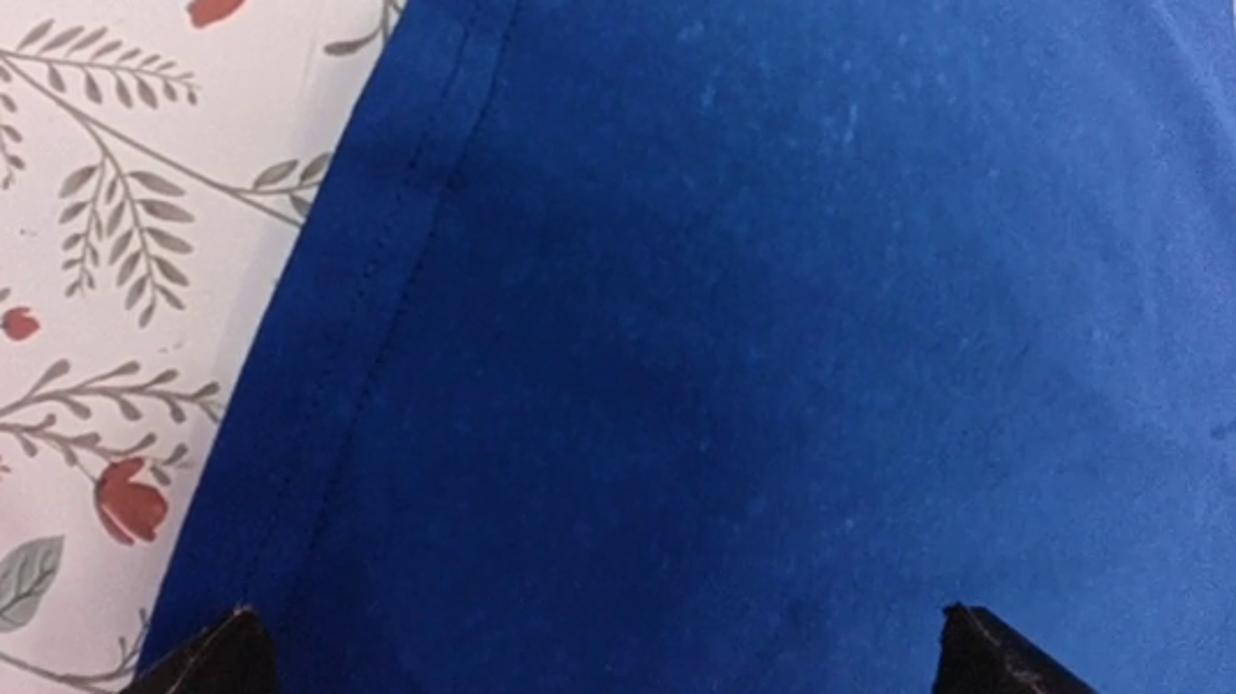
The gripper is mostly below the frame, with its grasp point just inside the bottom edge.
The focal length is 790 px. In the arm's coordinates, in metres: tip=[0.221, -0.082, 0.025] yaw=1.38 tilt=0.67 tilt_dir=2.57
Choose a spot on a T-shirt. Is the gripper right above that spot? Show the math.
T-shirt: at (825, 248)
Going straight down, the gripper lands at: (571, 623)
Error right in the picture ≈ 0.043 m
Error up in the picture ≈ 0.060 m
Picture right, in the arm's axes = (cos(yaw), sin(yaw)) = (cos(1.38), sin(1.38)) = (0.190, 0.982)
Picture up, in the arm's axes = (-sin(yaw), cos(yaw)) = (-0.982, 0.190)
Move = error right × picture right + error up × picture up = 0.043 × (0.190, 0.982) + 0.060 × (-0.982, 0.190) = (-0.051, 0.054) m
New position = tip + move = (0.221, -0.082) + (-0.051, 0.054) = (0.170, -0.028) m
Length of the move = √((-0.051)² + 0.054²) = 0.074 m
Lined up (within 0.02 m)? 0.074 ≥ 0.02, so no
